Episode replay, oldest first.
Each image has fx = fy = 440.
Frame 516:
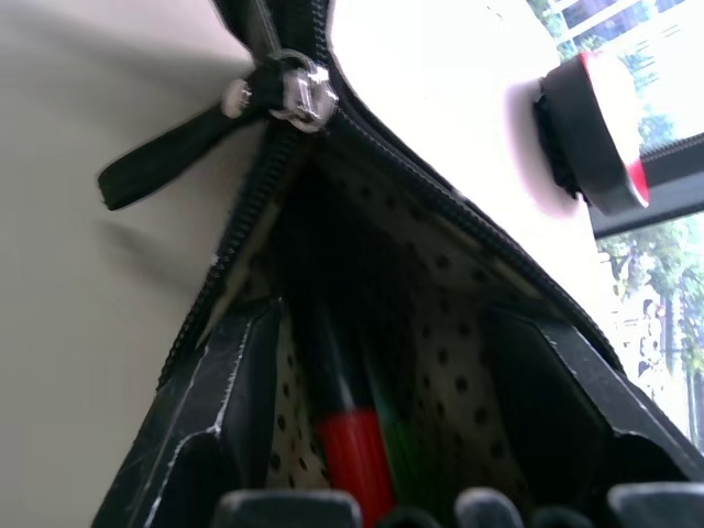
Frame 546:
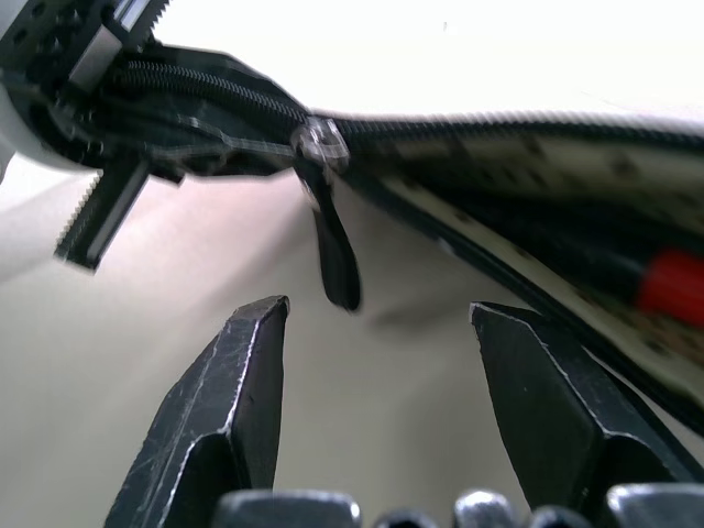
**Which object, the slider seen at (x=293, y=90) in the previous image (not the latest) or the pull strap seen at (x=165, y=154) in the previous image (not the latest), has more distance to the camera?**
The pull strap.

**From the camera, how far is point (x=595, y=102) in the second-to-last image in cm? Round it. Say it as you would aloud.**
Thirty-eight centimetres.

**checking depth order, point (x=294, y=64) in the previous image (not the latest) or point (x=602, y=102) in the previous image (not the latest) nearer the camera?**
Point (x=294, y=64) in the previous image (not the latest).

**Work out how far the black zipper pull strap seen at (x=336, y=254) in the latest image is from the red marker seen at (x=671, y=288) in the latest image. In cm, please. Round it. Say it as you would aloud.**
Eight centimetres.

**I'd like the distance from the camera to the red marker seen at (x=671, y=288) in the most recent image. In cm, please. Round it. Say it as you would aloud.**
Eight centimetres.

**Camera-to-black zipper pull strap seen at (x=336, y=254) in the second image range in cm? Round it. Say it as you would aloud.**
Thirteen centimetres.

